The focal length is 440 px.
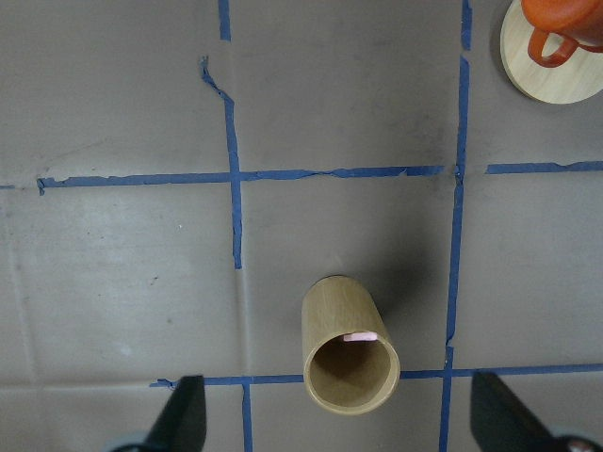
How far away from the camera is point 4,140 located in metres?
0.445

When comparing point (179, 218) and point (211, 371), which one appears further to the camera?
point (211, 371)

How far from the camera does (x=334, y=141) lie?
1.475 ft

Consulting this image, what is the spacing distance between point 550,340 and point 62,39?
0.616 metres

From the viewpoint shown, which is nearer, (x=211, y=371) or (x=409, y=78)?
(x=409, y=78)

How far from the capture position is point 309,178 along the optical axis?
0.458 m

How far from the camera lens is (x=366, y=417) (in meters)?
0.523

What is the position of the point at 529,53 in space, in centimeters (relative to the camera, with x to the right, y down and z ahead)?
(16.9, -12.9, 33.0)

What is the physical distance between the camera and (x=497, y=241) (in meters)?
0.476

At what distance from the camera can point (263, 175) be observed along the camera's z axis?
1.497ft

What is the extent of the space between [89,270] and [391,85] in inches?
14.87

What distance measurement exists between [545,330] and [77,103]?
1.853ft

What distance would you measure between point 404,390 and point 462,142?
29.2 cm

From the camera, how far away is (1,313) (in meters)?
0.488

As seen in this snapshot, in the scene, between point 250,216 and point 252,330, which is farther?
point 252,330

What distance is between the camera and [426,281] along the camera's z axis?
48.5 cm

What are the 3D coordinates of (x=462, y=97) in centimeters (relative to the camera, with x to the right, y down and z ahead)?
(15.7, -12.8, 44.1)
